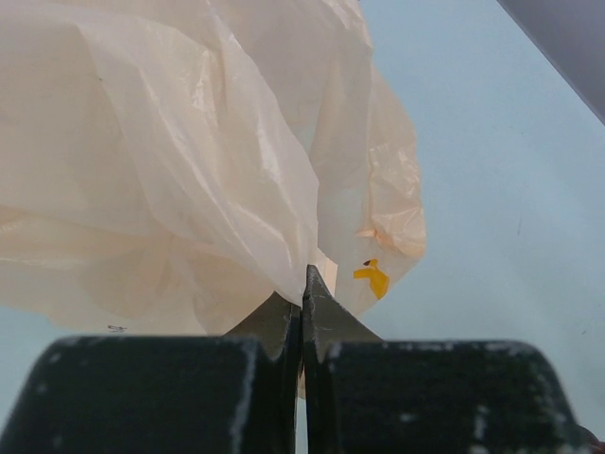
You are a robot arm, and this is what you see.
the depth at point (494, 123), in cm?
around 50.3 centimeters
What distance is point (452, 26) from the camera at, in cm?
around 55.1 centimeters
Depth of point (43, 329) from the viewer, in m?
around 0.322 meters
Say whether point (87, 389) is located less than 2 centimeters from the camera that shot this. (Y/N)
N
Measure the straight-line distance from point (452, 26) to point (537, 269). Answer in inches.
around 14.7 inches
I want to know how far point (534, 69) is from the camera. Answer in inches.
around 21.9 inches
